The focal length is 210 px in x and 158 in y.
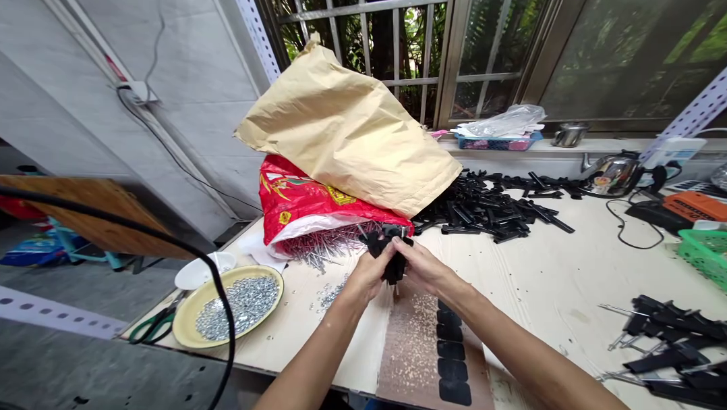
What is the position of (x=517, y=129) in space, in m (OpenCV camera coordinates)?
(0.524, -0.342, 0.681)

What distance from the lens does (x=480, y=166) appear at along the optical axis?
2.732 feet

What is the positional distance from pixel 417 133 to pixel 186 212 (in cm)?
136.8

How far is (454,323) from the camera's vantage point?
1.205 ft

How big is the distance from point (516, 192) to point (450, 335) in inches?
25.39

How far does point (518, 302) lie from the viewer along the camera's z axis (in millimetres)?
407

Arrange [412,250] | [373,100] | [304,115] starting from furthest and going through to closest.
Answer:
1. [304,115]
2. [373,100]
3. [412,250]

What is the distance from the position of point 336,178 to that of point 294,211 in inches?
7.14

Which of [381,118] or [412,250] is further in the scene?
[381,118]

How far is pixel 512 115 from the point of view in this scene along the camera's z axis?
692 mm

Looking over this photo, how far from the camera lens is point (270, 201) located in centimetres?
66.2

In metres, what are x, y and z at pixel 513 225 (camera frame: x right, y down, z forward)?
(0.405, 0.072, 0.556)

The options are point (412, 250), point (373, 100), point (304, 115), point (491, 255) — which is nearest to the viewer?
point (412, 250)

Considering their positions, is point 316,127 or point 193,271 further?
point 316,127

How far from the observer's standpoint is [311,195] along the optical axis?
639 mm

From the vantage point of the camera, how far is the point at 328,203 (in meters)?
0.587

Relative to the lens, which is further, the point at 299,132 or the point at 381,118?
the point at 299,132

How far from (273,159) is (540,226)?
90.8 centimetres

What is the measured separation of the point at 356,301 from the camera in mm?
303

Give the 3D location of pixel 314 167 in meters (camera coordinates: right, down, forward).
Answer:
(-0.168, -0.174, 0.739)

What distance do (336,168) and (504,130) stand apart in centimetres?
59.2

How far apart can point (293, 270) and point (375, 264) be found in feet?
0.921

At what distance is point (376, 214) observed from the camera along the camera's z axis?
1.712 ft
